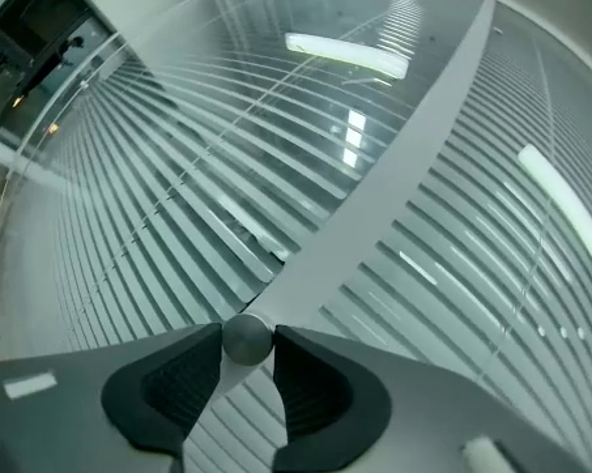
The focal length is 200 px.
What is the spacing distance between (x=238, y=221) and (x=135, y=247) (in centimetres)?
13.2

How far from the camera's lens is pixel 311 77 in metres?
0.207

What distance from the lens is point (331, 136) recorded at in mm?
180

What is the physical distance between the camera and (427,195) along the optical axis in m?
0.160

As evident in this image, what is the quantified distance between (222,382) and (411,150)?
0.683ft

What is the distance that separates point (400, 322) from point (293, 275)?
0.093 meters

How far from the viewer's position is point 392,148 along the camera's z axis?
5.24 inches

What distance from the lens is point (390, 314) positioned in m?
0.141

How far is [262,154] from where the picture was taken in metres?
0.185

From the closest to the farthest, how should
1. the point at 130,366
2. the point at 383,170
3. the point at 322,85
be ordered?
the point at 130,366
the point at 383,170
the point at 322,85

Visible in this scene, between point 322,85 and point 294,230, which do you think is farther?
point 322,85

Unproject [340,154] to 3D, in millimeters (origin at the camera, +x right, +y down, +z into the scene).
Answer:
(42, -73, 173)

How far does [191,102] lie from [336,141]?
22.2 cm

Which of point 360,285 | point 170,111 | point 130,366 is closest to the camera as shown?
point 130,366

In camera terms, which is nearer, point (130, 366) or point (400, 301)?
point (130, 366)

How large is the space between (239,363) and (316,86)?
0.274m

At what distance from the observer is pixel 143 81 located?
0.289 metres

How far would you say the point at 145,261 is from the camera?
0.170m

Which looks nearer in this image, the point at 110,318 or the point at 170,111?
the point at 110,318

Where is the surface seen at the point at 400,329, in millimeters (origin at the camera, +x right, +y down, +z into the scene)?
(80, 68, 137)

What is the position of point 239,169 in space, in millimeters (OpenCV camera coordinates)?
(-54, -67, 183)

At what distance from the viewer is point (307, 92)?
0.200 metres

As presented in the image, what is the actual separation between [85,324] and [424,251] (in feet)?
1.258
